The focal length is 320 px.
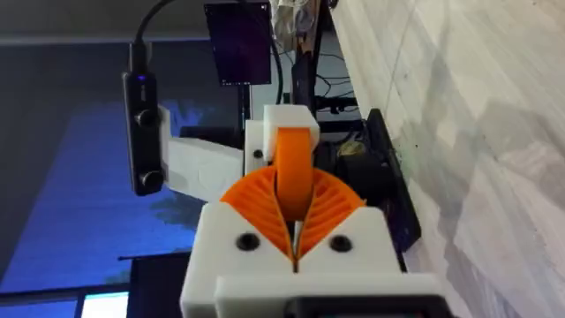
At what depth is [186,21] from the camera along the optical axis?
2819 millimetres

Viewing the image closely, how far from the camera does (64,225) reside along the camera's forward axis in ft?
6.742

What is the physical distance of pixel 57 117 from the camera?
2397mm

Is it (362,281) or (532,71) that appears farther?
(532,71)

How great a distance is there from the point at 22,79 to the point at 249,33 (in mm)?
1985

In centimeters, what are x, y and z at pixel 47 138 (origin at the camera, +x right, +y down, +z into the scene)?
(-171.4, -11.5, 231.4)

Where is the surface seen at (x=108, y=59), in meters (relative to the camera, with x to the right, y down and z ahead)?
(-1.482, -0.789, 2.687)

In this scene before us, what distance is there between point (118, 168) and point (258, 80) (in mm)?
1165

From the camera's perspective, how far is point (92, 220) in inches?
82.16

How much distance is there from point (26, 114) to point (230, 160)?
111.06 inches

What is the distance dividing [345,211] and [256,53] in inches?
73.58

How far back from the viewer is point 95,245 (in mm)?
2019

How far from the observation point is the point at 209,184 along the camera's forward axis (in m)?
0.307

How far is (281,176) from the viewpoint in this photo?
170 millimetres

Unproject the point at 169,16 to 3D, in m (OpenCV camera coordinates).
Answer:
(-1.005, -1.183, 2.769)

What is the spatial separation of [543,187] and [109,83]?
2920 mm

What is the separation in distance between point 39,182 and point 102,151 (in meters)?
0.428

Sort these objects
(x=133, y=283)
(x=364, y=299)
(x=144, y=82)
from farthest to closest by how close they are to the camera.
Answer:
(x=133, y=283) → (x=144, y=82) → (x=364, y=299)

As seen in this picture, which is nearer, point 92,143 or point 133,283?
point 133,283

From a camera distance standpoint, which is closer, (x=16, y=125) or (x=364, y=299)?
(x=364, y=299)

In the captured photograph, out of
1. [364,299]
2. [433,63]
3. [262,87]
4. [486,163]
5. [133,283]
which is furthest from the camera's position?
[262,87]

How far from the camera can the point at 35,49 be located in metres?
2.656

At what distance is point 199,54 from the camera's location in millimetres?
2862
